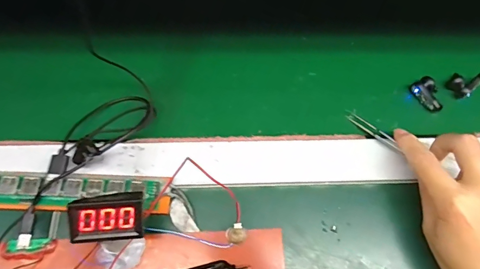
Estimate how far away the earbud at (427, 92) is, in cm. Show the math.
Opposite edges: (418, 79), (438, 111)
Real span ~ 3.8 cm
Apparent span = sqrt((438 - 418)**2 + (111 - 79)**2) = 38 px
Focal length ~ 360 px
Distance = focal length * real span / apparent span = 360 * 3.8 / 38 = 36.0 cm
